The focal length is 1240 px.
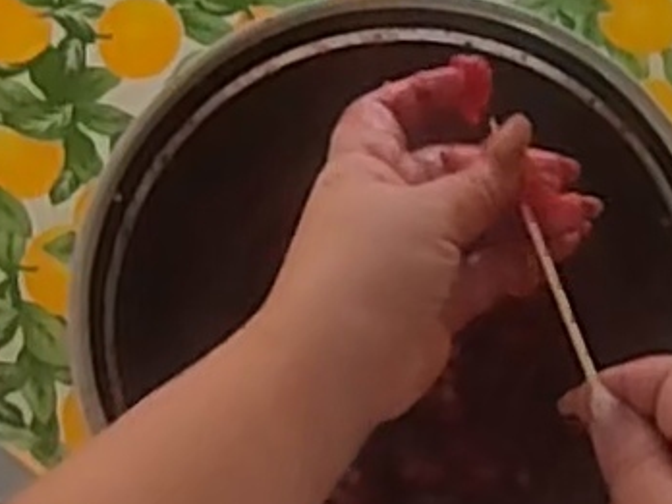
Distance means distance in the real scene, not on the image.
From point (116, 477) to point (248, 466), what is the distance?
0.129 ft

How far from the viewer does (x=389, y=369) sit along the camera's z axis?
0.42m

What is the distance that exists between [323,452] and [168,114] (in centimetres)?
20.7

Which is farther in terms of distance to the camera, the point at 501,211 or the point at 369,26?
the point at 369,26

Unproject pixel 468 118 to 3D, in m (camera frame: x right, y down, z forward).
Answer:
(0.054, -0.054, 0.505)

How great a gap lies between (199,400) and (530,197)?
148 millimetres

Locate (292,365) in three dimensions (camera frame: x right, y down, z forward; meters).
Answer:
(-0.014, 0.037, 0.400)

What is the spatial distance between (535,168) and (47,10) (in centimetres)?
37.7

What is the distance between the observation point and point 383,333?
1.368ft

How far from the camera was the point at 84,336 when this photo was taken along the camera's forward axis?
527mm

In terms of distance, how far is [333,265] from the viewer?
1.380 feet

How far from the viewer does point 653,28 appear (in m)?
0.69

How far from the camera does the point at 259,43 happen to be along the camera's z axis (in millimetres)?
558

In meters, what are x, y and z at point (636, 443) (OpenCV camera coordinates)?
(0.104, 0.066, 0.421)

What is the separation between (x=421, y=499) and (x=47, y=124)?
0.30 metres

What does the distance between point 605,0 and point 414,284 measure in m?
0.34

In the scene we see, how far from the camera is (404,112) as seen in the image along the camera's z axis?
19.47 inches

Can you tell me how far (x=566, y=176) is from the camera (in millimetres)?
464

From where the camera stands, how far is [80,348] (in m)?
0.52
